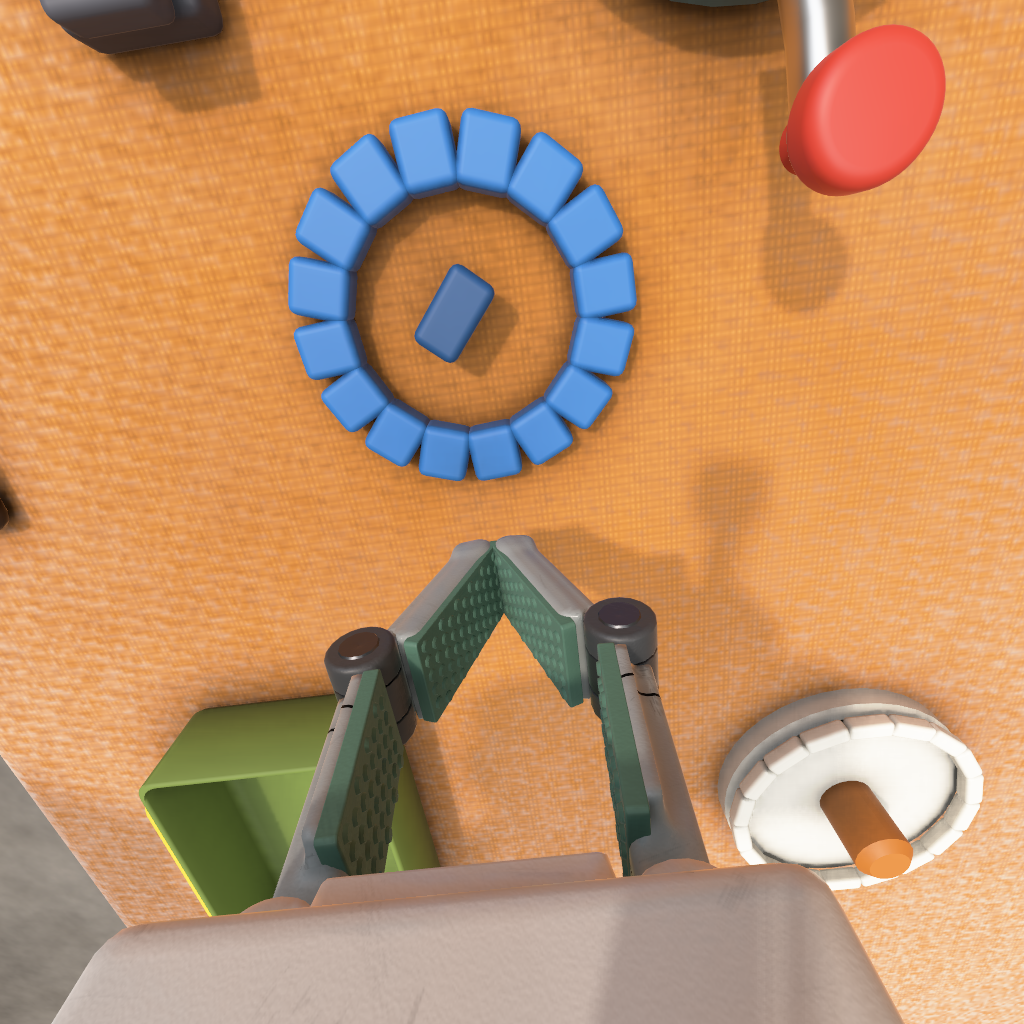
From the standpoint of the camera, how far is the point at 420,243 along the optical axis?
17.6cm

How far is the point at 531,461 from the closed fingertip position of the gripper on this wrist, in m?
0.057

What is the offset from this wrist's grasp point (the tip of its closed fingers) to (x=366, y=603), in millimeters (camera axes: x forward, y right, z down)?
(76, -61, 19)

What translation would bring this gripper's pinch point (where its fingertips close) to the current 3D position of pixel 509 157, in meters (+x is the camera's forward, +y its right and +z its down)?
(-0.002, 0.003, -0.128)

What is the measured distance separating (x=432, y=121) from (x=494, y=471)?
10.9 centimetres

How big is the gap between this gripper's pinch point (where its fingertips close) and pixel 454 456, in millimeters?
58

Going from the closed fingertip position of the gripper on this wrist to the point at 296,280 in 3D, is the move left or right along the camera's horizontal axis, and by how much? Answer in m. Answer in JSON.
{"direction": "left", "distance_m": 0.065}

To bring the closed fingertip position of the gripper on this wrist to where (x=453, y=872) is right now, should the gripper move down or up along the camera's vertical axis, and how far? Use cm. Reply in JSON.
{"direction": "down", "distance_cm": 2.0}

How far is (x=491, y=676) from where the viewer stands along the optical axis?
0.250 m

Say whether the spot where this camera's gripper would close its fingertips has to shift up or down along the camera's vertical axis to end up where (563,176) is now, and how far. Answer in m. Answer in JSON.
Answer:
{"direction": "up", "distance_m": 0.123}

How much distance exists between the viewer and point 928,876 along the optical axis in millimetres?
315

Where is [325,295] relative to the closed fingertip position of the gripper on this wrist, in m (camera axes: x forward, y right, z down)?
(0.012, -0.057, -0.093)

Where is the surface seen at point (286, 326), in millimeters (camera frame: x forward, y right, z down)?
(186, -81, -66)

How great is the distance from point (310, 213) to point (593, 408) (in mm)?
109

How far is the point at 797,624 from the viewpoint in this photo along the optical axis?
24.0 centimetres

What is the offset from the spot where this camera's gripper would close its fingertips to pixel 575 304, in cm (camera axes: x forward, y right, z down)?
(2.0, 2.6, -9.3)

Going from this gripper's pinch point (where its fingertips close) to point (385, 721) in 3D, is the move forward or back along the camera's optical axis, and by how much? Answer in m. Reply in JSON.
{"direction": "back", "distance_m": 0.049}

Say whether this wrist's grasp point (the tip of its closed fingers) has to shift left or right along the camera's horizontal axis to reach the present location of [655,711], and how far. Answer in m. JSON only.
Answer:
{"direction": "right", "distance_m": 0.031}

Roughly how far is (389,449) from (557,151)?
0.108m

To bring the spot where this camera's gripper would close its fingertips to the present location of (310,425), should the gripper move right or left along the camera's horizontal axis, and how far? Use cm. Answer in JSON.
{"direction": "left", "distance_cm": 7.4}
